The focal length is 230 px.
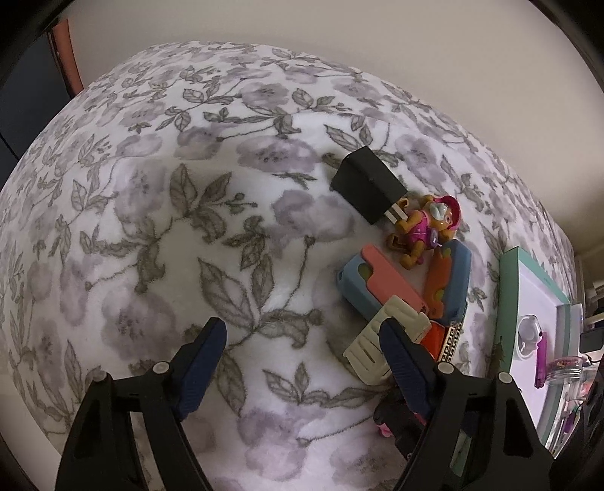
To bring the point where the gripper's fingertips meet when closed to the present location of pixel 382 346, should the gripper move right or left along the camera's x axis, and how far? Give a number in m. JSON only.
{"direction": "right", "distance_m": 0.038}

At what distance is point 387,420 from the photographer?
10.8cm

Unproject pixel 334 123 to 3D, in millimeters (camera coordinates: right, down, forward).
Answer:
(38, -153, 226)

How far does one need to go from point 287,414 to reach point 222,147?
231mm

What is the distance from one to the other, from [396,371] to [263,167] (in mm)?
184

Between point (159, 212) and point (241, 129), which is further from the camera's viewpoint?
point (241, 129)

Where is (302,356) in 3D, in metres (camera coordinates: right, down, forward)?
(0.001, 0.064, 0.146)

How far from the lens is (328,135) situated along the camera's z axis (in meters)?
0.22

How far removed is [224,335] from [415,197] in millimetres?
206

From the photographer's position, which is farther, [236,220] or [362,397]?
[236,220]

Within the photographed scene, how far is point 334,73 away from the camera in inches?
10.87

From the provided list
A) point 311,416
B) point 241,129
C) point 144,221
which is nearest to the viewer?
point 311,416

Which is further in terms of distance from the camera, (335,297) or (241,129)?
(241,129)

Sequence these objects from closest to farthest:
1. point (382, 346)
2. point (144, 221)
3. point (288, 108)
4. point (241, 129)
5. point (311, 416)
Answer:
point (382, 346)
point (311, 416)
point (144, 221)
point (241, 129)
point (288, 108)

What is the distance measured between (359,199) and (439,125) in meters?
0.25

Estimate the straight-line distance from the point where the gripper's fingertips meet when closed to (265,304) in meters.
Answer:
0.03

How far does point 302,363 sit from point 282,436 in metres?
0.06

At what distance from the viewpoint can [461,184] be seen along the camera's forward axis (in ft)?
0.74

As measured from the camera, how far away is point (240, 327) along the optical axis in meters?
0.15

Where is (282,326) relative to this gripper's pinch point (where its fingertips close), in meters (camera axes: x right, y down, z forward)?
(-0.012, 0.010, 0.020)

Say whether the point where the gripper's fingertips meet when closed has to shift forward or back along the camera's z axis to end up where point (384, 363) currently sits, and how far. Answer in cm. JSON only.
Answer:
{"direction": "back", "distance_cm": 1.9}

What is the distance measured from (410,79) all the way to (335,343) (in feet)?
1.39

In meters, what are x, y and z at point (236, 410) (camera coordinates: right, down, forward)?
(-0.043, 0.100, 0.126)

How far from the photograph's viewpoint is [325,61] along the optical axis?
293mm

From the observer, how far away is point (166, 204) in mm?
167

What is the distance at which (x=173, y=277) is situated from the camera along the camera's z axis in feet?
0.49

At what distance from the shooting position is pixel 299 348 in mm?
147
